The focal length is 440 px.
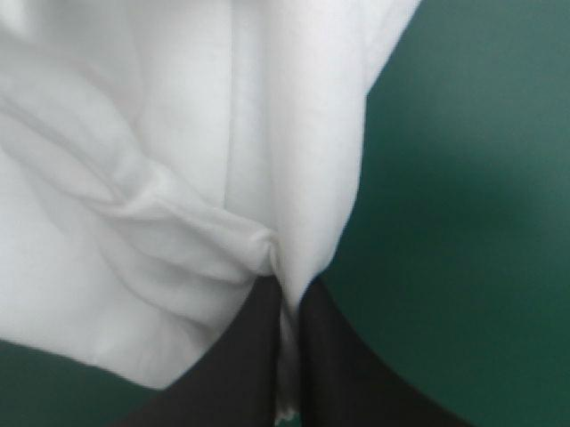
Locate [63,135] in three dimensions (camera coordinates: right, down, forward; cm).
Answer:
(-5.8, -1.5, 11.7)

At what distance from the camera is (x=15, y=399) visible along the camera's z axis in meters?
0.175

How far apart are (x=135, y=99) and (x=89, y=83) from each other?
12 millimetres

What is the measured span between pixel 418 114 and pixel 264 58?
0.133ft

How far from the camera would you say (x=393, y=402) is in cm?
6.5

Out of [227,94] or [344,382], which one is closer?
[344,382]

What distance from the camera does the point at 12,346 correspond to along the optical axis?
0.162 meters

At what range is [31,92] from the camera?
0.113 m

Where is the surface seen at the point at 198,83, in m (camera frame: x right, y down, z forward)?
(-0.022, -0.028, 0.111)

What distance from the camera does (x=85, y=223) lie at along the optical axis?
13.0 cm

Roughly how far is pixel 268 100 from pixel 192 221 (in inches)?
1.52

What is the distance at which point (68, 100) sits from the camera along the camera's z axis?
0.115 metres

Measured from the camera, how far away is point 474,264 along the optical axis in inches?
4.95

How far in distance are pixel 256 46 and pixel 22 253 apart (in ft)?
0.303

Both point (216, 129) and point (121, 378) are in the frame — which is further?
point (121, 378)

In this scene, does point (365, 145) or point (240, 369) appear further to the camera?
point (365, 145)

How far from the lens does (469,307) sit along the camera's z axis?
0.431 feet

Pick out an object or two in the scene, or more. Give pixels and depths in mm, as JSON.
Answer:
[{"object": "T-shirt", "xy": [179, 178], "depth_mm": 119}]
